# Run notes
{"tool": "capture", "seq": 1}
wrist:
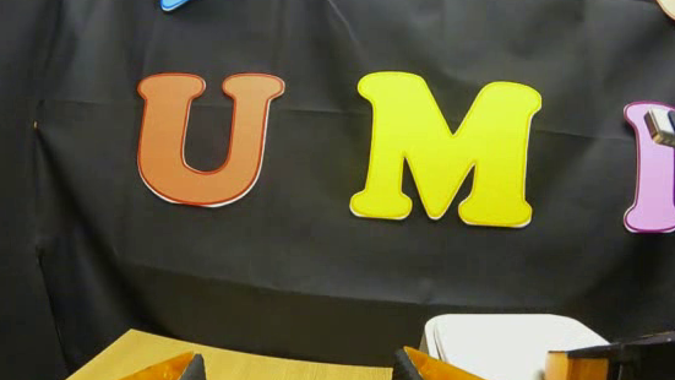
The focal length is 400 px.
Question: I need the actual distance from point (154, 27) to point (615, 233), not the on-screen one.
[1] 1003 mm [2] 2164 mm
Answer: [1] 1003 mm

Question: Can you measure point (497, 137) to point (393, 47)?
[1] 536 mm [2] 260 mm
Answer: [2] 260 mm

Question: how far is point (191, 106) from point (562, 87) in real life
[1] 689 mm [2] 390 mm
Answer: [1] 689 mm

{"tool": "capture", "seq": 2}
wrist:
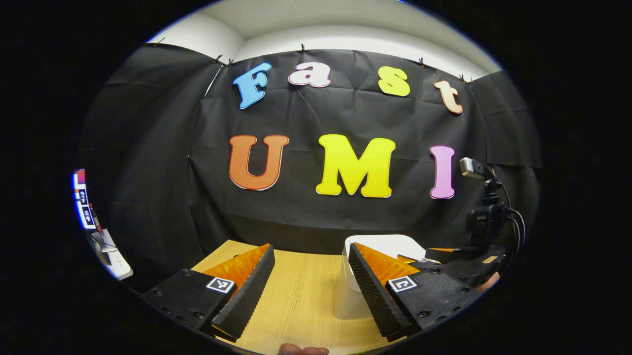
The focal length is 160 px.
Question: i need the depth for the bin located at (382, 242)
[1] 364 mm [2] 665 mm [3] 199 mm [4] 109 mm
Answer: [1] 364 mm

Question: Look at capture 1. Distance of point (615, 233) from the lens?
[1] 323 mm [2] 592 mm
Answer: [2] 592 mm

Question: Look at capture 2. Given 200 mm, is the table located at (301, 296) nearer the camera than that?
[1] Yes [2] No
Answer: [2] No

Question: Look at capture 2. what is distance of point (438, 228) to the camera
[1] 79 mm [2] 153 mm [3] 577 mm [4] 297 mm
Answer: [3] 577 mm

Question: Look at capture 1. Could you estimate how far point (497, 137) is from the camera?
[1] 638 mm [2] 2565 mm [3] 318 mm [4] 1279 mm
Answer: [1] 638 mm

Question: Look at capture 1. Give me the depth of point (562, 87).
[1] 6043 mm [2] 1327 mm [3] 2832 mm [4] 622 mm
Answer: [4] 622 mm

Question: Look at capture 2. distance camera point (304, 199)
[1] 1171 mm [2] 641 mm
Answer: [2] 641 mm

